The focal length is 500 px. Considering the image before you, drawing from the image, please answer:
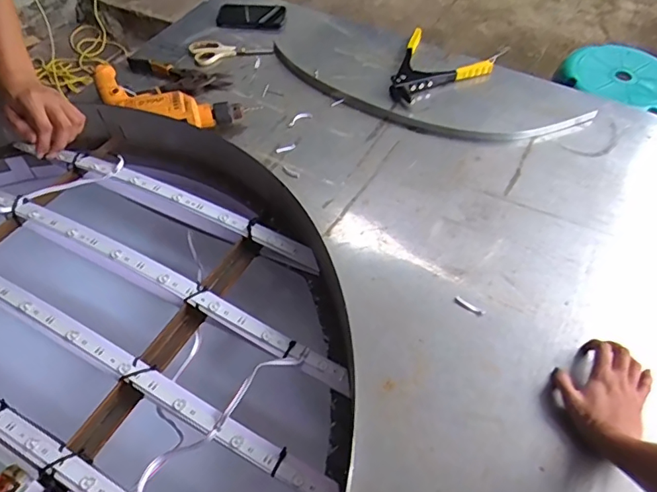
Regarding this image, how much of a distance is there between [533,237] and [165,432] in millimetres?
634

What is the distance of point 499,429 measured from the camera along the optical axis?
0.638 meters

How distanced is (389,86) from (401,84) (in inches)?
1.06

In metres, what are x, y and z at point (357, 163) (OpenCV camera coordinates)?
(0.055, -0.158, 0.944)

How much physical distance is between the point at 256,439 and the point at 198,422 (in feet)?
0.221

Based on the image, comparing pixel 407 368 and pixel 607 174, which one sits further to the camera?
pixel 607 174

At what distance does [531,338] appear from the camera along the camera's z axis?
2.344ft

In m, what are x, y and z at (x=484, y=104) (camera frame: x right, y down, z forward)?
(0.334, -0.302, 1.059)

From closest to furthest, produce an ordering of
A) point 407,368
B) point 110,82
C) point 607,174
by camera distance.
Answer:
1. point 407,368
2. point 607,174
3. point 110,82

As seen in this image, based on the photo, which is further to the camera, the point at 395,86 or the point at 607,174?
the point at 395,86

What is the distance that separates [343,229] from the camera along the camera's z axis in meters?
0.831

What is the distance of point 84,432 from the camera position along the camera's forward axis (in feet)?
1.809

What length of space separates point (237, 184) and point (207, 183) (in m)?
0.075

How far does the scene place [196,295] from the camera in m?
0.633

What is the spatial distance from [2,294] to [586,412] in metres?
0.736

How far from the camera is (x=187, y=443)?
1.847 ft

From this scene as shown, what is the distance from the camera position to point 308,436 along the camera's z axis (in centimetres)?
63.7

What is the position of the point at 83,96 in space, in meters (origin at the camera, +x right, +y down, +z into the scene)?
(-0.497, -0.303, 1.011)

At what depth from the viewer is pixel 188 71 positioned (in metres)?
1.100

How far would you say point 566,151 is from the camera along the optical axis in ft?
3.111

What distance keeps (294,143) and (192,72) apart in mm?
321

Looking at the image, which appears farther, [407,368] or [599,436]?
[407,368]

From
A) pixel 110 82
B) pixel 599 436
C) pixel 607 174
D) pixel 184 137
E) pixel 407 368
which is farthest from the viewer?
pixel 110 82
